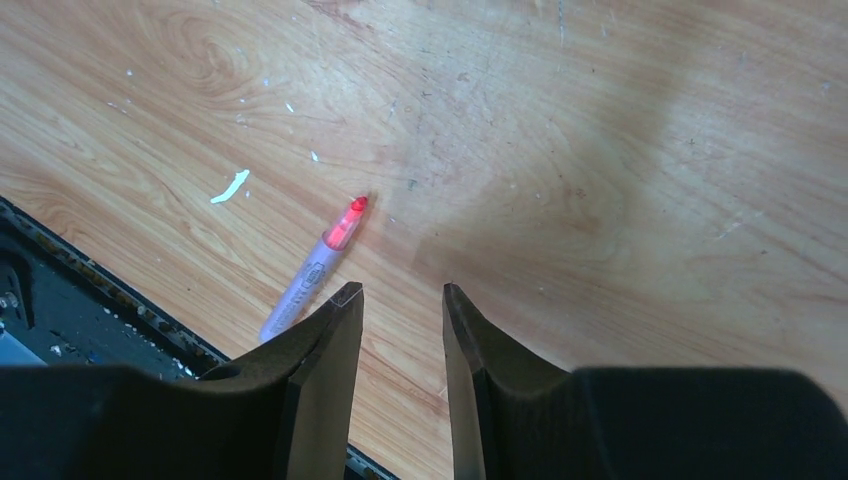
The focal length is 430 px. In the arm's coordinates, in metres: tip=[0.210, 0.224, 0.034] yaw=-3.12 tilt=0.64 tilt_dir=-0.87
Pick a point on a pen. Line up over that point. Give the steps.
Pen: pixel (328, 250)
Going straight down, the gripper lands at: (430, 267)
Error right in the image ≈ -0.045 m
Error up in the image ≈ 0.001 m
Image right, in the arm's axes = (cos(yaw), sin(yaw)) = (cos(-3.12), sin(-3.12)) = (-1.000, -0.022)
Image up, in the arm's axes = (-sin(yaw), cos(yaw)) = (0.022, -1.000)
Move = error right · image right + error up · image up = -0.045 · (-1.000, -0.022) + 0.001 · (0.022, -1.000) = (0.045, 0.000) m
New position = tip + move = (0.210, 0.224) + (0.045, 0.000) = (0.255, 0.224) m
Distance to move = √(0.045² + 0.000²) = 0.045 m
Lined up to begin with (within 0.02 m)? 0.045 ≥ 0.02, so no
